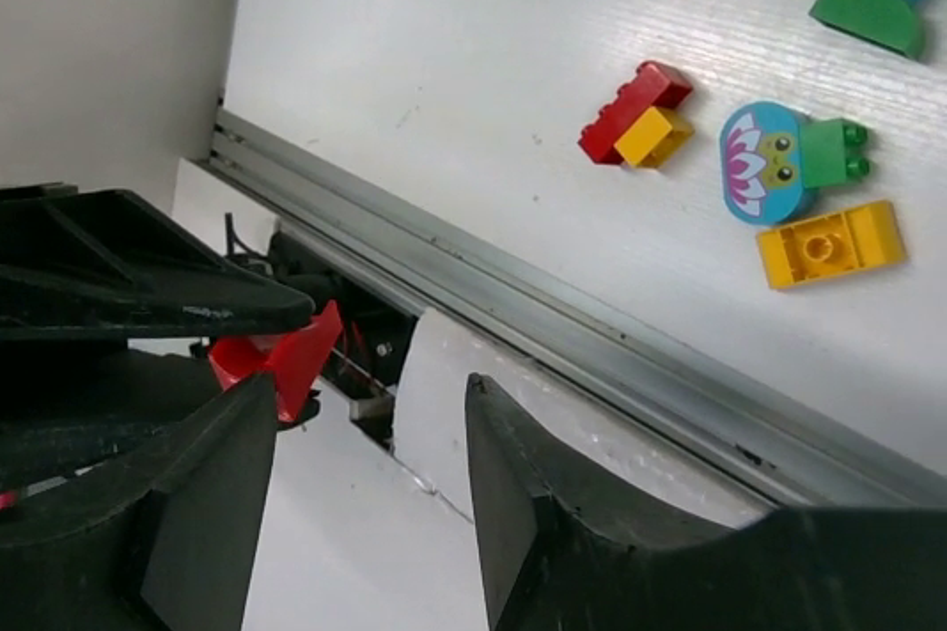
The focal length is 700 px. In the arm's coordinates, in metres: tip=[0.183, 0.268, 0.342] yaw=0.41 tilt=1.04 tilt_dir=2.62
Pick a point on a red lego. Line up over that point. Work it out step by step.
Red lego: pixel (277, 360)
Where the gripper would land: (817, 295)
Error right in the image ~ -0.017 m
Error up in the image ~ 0.005 m (measured parallel to the ground, though from here the point appears below the landing spot)
Image right, in the arm's axes = (cos(yaw), sin(yaw)) = (cos(0.41), sin(0.41)) = (0.917, 0.399)
Image up, in the arm's axes = (-sin(yaw), cos(yaw)) = (-0.399, 0.917)
Move = error right * image right + error up * image up = -0.017 * (0.917, 0.399) + 0.005 * (-0.399, 0.917) = (-0.018, -0.002) m
Target = tip + move = (0.183, 0.268) + (-0.018, -0.002) = (0.165, 0.266) m
Length of the move = sqrt((-0.018)**2 + (-0.002)**2) = 0.018 m
Lined up before the move (within 0.02 m)? 0.018 < 0.02, so yes
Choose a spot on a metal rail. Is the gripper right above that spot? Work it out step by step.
Metal rail: pixel (609, 351)
Where the gripper would land: (817, 295)
Error right in the image ~ -0.126 m
Error up in the image ~ -0.048 m
Image right, in the arm's axes = (cos(yaw), sin(yaw)) = (cos(0.41), sin(0.41)) = (0.917, 0.399)
Image up, in the arm's axes = (-sin(yaw), cos(yaw)) = (-0.399, 0.917)
Move = error right * image right + error up * image up = -0.126 * (0.917, 0.399) + (-0.048) * (-0.399, 0.917) = (-0.096, -0.094) m
Target = tip + move = (0.183, 0.268) + (-0.096, -0.094) = (0.087, 0.174) m
Length of the move = sqrt((-0.096)**2 + (-0.094)**2) = 0.134 m
Lined up (within 0.02 m)? 0.134 >= 0.02, so no
